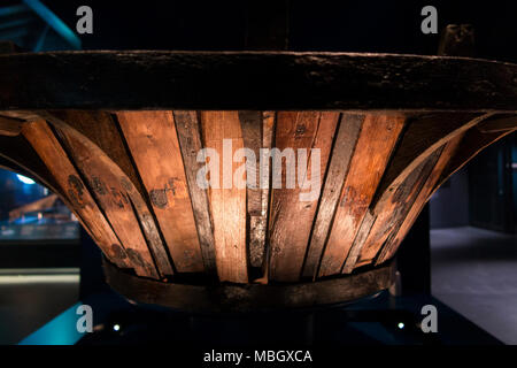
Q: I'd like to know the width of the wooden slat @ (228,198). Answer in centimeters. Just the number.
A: 9.2
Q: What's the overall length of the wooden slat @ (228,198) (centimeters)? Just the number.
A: 45.0
